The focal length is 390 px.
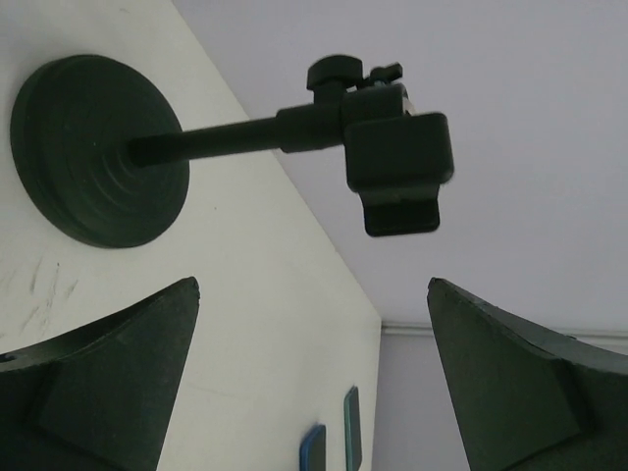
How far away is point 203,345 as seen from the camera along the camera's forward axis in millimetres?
314

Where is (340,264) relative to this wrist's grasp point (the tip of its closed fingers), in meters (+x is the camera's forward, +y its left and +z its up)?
(0.514, -0.043, -0.022)

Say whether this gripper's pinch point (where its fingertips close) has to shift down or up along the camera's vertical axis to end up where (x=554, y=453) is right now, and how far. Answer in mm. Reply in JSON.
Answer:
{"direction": "down", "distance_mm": 23}

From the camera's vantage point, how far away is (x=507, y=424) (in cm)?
8.7

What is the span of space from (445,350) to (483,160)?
328mm

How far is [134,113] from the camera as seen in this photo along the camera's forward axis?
235mm

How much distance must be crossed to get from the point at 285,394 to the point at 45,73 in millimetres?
380

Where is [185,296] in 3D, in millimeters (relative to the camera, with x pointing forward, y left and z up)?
(135, 46, -19)

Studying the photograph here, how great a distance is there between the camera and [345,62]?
17.8 cm

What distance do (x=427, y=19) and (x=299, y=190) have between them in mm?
266

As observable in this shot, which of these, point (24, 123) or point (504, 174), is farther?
point (504, 174)

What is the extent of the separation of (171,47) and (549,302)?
0.762 m

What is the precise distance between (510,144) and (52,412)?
41.0 cm

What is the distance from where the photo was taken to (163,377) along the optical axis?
0.379 ft

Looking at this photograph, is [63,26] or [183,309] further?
[63,26]

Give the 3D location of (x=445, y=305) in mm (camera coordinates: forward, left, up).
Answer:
(128, -43, -21)

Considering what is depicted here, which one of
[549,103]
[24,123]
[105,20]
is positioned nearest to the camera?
[24,123]

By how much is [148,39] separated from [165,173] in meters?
0.097

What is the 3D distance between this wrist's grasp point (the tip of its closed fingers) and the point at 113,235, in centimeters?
14.3

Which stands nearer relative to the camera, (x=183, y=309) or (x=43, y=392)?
(x=43, y=392)

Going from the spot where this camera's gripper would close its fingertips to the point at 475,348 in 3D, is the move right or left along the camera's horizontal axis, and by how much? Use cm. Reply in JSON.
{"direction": "right", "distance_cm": 4.5}

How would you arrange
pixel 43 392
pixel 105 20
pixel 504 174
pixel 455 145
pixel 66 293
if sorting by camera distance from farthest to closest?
pixel 504 174, pixel 455 145, pixel 105 20, pixel 66 293, pixel 43 392

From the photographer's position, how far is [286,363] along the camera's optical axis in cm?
45.3

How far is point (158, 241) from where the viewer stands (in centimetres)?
27.1

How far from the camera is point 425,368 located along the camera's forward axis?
0.938 metres

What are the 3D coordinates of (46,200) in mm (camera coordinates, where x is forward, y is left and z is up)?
(192, 136, 21)

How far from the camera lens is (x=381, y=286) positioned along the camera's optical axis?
77.3 centimetres
